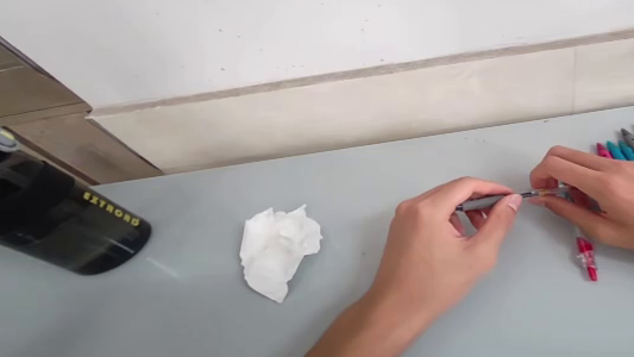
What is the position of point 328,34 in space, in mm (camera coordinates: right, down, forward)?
(6, -199, 384)

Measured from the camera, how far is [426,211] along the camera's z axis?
0.934 ft

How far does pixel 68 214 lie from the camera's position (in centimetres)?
46.8

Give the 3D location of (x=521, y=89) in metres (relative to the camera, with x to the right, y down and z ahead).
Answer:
(0.232, -0.127, 0.384)

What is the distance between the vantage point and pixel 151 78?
19.37 inches

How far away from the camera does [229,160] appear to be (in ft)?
2.080

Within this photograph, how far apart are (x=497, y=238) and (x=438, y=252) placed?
0.152 ft

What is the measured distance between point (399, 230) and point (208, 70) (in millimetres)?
330

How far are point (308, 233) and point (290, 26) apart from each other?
0.914 feet

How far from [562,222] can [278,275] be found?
25.6cm

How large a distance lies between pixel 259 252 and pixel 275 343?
9.2 centimetres

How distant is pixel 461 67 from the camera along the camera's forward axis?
37.7 cm

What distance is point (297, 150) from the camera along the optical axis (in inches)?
23.01

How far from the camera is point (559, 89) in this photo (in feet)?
1.236

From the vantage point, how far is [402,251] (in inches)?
11.73

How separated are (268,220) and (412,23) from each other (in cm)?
30.2

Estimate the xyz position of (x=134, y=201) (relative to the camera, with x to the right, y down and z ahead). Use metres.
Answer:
(-0.212, 0.024, 0.581)

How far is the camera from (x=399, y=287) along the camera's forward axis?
0.965 ft
